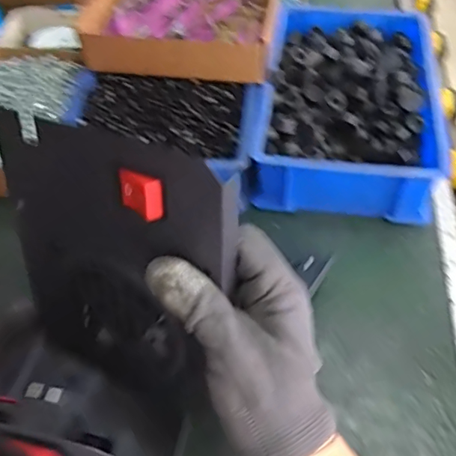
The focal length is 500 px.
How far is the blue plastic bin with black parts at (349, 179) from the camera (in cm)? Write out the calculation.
Edges: (345, 8), (345, 213)
Actual size ≈ 25.0 cm
Size in the image = 213 − 8 = 205 px
Distance from the camera = focal length × actual size / size in the image = 500 × 25.0 / 205 = 61.0 cm
